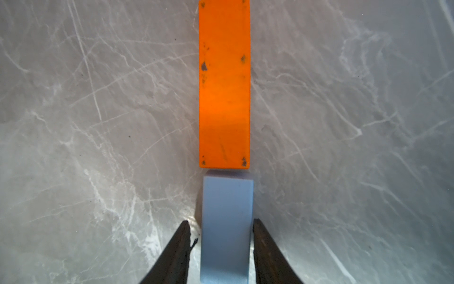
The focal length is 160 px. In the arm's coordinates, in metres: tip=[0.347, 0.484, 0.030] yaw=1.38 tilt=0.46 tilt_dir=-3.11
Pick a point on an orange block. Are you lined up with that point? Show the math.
Orange block: at (224, 86)
Spot straight below the gripper: (223, 229)
Offset right in the image ≈ 0.001 m
Offset up in the image ≈ 0.078 m
Image right, in the arm's axes = (cos(yaw), sin(yaw)) = (cos(1.38), sin(1.38)) = (0.190, 0.982)
Image up, in the arm's axes = (-sin(yaw), cos(yaw)) = (-0.982, 0.190)
Move = offset right * image right + offset up * image up = 0.001 * (0.190, 0.982) + 0.078 * (-0.982, 0.190) = (-0.076, 0.016) m
Goal = tip + move = (0.347, 0.484) + (-0.076, 0.016) = (0.271, 0.500) m
Length of the move = sqrt((-0.076)^2 + 0.016^2) = 0.078 m
Lined up (within 0.02 m)? 0.078 >= 0.02, so no
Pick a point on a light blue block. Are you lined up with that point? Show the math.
Light blue block: at (227, 197)
Spot straight below the gripper: (223, 229)
Offset right in the image ≈ 0.003 m
Offset up in the image ≈ 0.020 m
Image right, in the arm's axes = (cos(yaw), sin(yaw)) = (cos(1.38), sin(1.38)) = (0.190, 0.982)
Image up, in the arm's axes = (-sin(yaw), cos(yaw)) = (-0.982, 0.190)
Move = offset right * image right + offset up * image up = 0.003 * (0.190, 0.982) + 0.020 * (-0.982, 0.190) = (-0.019, 0.007) m
Goal = tip + move = (0.347, 0.484) + (-0.019, 0.007) = (0.328, 0.491) m
Length of the move = sqrt((-0.019)^2 + 0.007^2) = 0.02025 m
Lined up (within 0.02 m)? 0.02025 >= 0.02, so no
